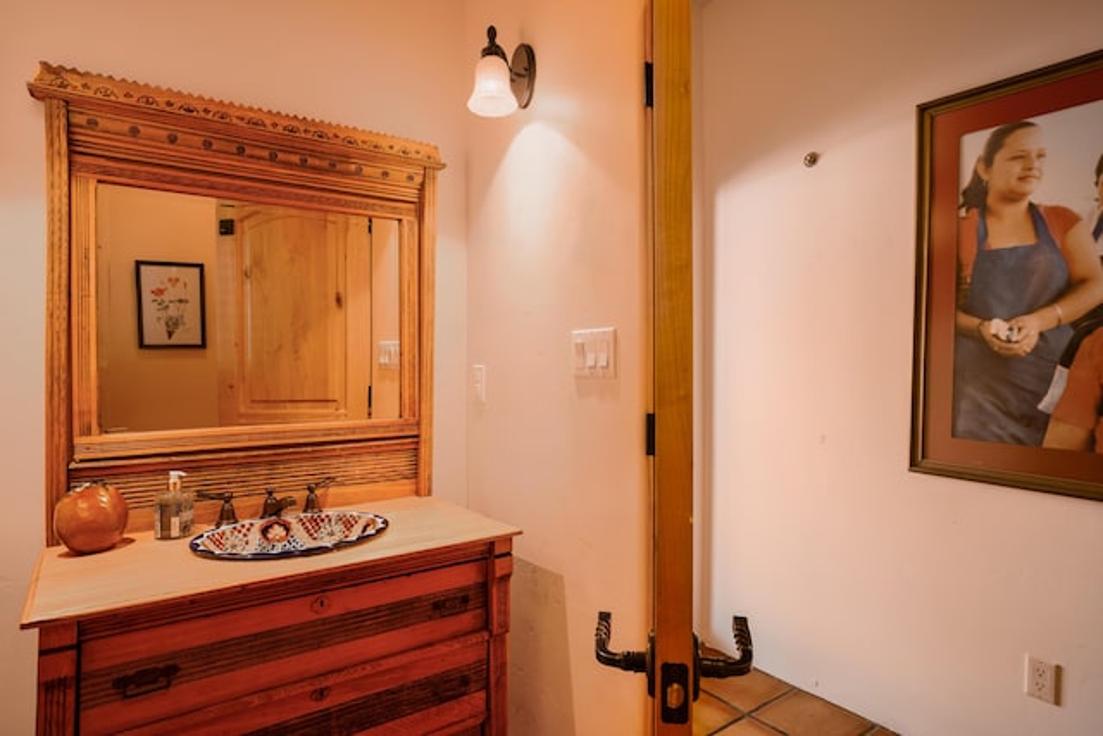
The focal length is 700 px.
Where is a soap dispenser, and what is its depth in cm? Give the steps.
Location: (173, 509)
Edges: (169, 538), (178, 471)
Apparent size = sqrt((178 - 169)**2 + (538 - 471)**2) = 68 px
Actual size ~ 15.7 cm
Distance from the camera = focal length * actual size / apparent size = 700 * 15.7 / 68 = 161.6 cm
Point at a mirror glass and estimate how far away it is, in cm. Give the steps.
Location: (242, 314)
Edges: (97, 304), (397, 324)
Apparent size = sqrt((397 - 97)**2 + (324 - 304)**2) = 301 px
Actual size ~ 79.2 cm
Distance from the camera = focal length * actual size / apparent size = 700 * 79.2 / 301 = 184.2 cm
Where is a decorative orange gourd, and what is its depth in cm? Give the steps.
Location: (90, 517)
Edges: (59, 536), (124, 498)
Apparent size = sqrt((124 - 59)**2 + (536 - 498)**2) = 75 px
Actual size ~ 16.1 cm
Distance from the camera = focal length * actual size / apparent size = 700 * 16.1 / 75 = 150.3 cm
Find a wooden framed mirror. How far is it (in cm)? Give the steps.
Location: (238, 300)
Edges: (45, 62), (386, 497)
Apparent size = sqrt((386 - 45)**2 + (497 - 62)**2) = 553 px
Actual size ~ 144.2 cm
Distance from the camera = focal length * actual size / apparent size = 700 * 144.2 / 553 = 182.5 cm
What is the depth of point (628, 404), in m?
1.583
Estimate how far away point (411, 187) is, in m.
2.089
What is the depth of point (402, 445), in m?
2.084
